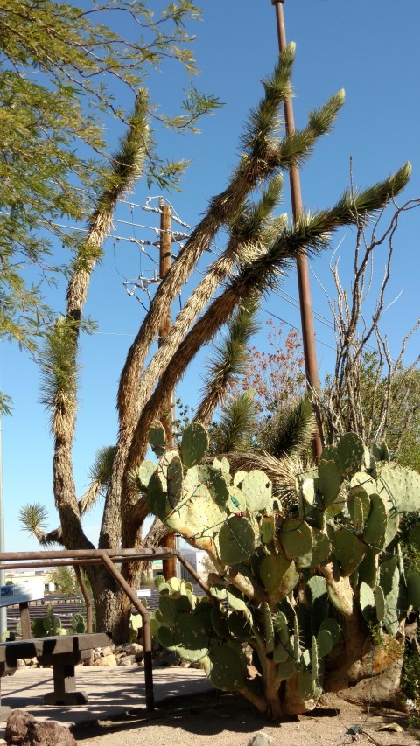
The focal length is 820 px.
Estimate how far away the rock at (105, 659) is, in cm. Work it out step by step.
Opposite edges: (94, 662), (116, 660)
Real size ~ 23.4 cm
Size in pixels = sqrt((116 - 94)**2 + (662 - 660)**2) = 22 px
Distance = focal length * real size / size in pixels = 820 * 23.4 / 22 = 872.2 cm
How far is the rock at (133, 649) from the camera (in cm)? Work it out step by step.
Opposite edges: (121, 650), (143, 650)
Real size ~ 24.0 cm
Size in pixels = 143 - 121 = 22 px
Distance = focal length * real size / size in pixels = 820 * 24.0 / 22 = 894.5 cm
